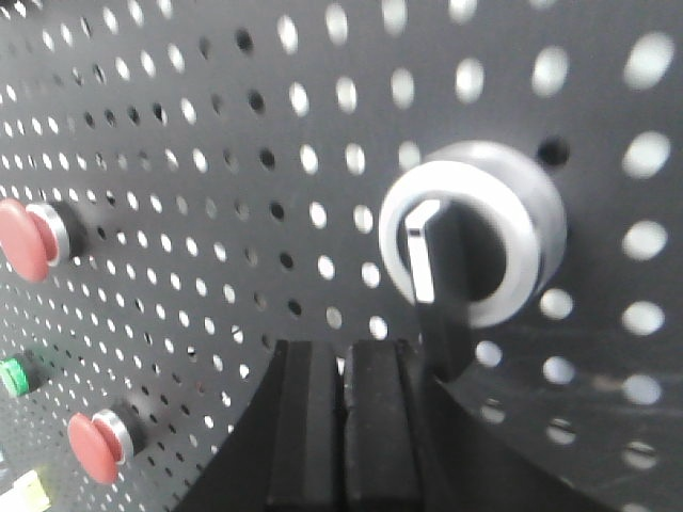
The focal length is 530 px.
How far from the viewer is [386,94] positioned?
5.16 inches

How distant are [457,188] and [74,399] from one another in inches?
12.26

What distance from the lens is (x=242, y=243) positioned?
7.20 inches

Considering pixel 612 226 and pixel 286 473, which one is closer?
pixel 286 473

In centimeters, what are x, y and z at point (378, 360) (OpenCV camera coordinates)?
(0.7, 2.4, 10.5)

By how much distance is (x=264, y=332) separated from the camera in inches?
7.54

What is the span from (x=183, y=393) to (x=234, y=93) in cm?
14.4

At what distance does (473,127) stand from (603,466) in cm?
8.8

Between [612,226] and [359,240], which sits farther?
[359,240]

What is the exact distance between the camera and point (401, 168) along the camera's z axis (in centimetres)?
13.5

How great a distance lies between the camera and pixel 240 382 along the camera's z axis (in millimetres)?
209

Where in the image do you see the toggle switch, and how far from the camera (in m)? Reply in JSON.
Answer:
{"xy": [469, 245], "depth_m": 0.114}

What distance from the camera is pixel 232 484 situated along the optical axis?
0.069m

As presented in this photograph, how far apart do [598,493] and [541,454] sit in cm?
1.5

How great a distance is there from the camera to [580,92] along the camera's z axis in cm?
10.6

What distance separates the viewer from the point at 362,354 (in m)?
0.107

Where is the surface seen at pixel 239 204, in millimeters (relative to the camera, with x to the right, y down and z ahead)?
(-34, -12, 178)

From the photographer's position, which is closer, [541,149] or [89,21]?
[541,149]
